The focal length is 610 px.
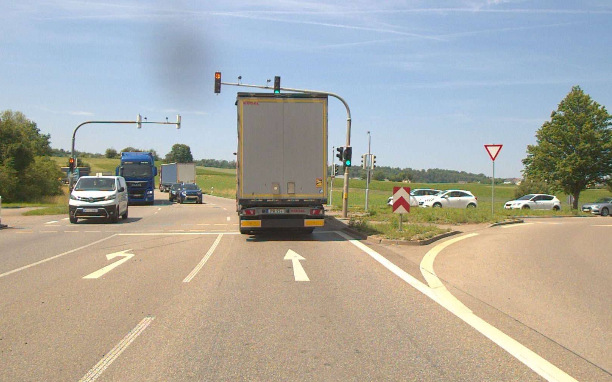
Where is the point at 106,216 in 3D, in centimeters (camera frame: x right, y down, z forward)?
(-807, 98, 2478)

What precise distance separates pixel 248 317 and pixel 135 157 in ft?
137

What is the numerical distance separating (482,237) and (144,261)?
10.9 m

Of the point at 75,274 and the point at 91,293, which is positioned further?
the point at 75,274

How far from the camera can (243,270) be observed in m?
11.6

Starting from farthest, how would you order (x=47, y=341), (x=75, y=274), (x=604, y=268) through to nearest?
(x=604, y=268) → (x=75, y=274) → (x=47, y=341)

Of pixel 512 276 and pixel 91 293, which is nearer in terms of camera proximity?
pixel 91 293

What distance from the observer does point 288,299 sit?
8.51 meters

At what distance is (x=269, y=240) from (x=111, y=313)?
9.98 metres

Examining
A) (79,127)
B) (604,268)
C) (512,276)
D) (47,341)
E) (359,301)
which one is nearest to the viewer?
(47,341)

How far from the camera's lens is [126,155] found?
47867 millimetres

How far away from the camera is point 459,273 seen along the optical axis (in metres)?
11.6

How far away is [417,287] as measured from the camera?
388 inches

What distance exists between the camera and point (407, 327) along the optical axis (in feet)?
22.8

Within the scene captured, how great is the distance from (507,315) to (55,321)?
5.36 metres

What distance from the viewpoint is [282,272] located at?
36.5 feet

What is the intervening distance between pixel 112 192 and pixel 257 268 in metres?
15.5

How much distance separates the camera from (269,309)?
304 inches

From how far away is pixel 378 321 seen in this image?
7.13m

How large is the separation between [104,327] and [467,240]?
13.4 meters

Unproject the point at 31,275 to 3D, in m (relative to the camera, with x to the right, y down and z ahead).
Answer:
(-4.66, 1.37, 10.36)

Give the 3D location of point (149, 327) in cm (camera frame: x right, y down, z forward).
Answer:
(-170, 141, 665)

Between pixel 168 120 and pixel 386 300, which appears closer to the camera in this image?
pixel 386 300
